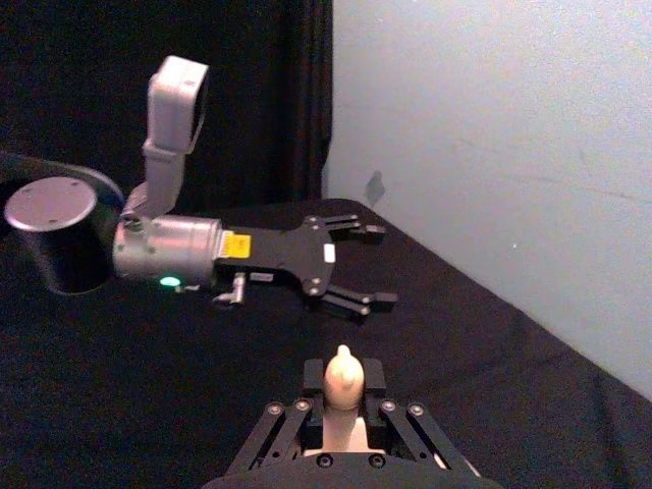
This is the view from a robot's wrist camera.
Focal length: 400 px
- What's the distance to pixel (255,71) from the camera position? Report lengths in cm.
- Roughly 84.2 centimeters.
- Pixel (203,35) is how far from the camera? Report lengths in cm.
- Depth: 77.5 centimeters.
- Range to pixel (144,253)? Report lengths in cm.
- I'd say 30.1 centimeters.
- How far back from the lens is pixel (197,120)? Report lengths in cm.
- Approximately 23.9 centimeters.
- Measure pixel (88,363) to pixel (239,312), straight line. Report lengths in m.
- Somewhere around 0.162 meters.
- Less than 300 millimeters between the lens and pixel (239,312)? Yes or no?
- No
